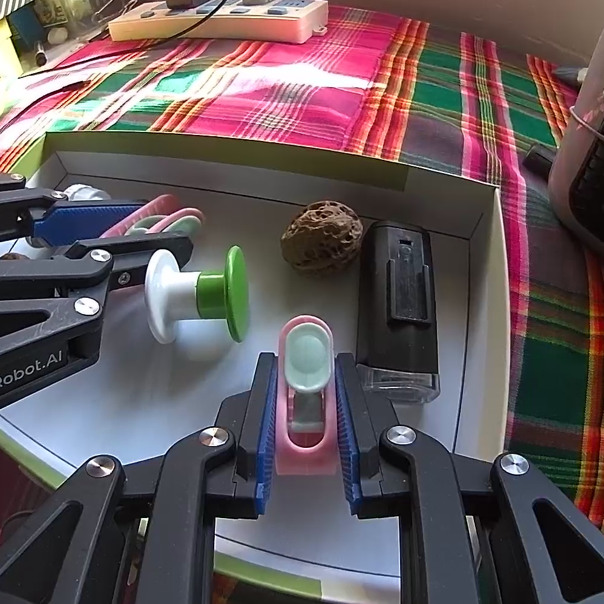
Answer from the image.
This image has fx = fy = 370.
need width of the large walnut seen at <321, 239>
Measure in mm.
It measures about 31 millimeters.
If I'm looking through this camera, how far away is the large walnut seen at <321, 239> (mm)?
The depth is 130 millimeters.
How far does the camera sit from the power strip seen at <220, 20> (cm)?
Depth: 29.0 centimeters.
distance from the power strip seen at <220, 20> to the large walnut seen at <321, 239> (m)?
Straight line: 0.290 meters.
